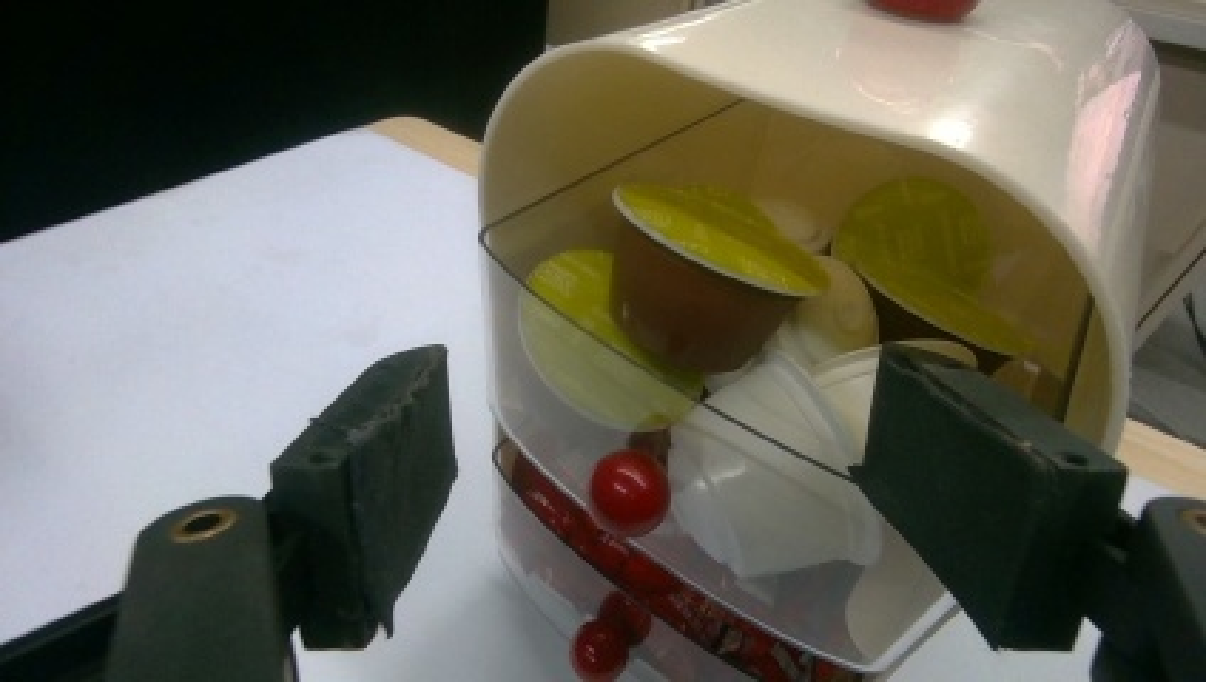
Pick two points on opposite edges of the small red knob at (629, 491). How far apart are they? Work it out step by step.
Actual size ≈ 1.8 cm
Edges: (601, 463), (659, 521)
Size in pixels = sqrt((659 - 601)^2 + (521 - 463)^2) = 82 px
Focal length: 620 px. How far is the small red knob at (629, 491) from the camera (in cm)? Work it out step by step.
Depth = focal length * actual size / size in pixels = 620 * 1.8 / 82 = 13.6 cm
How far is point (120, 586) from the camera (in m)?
0.235
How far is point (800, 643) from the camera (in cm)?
14.6
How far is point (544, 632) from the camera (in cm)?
23.5
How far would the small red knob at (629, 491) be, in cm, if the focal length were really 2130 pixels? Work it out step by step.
Depth = focal length * actual size / size in pixels = 2130 * 1.8 / 82 = 46.8 cm
